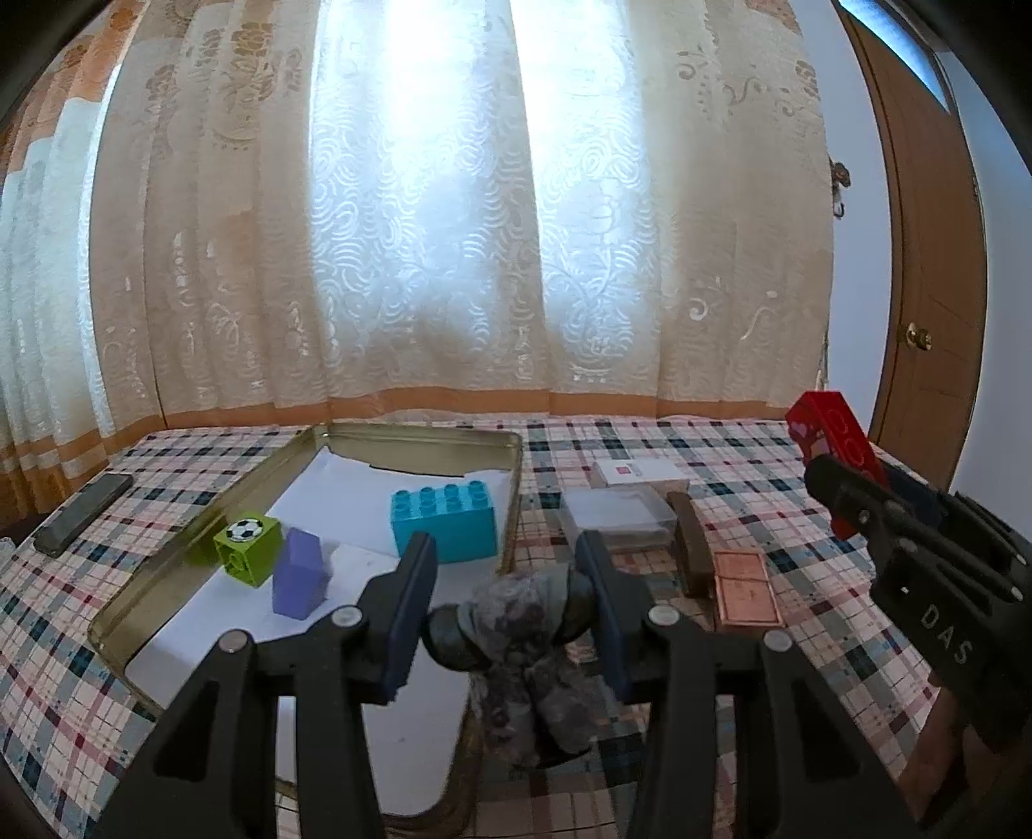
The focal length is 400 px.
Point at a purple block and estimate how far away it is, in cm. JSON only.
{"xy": [302, 575], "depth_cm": 17.9}
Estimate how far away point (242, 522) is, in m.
0.22
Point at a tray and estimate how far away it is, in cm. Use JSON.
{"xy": [184, 554], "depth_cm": 18.0}
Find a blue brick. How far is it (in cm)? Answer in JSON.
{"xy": [456, 514], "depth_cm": 23.2}
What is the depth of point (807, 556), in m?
0.24
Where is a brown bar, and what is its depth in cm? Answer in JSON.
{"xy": [693, 557], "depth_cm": 22.2}
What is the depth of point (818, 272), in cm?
41.0
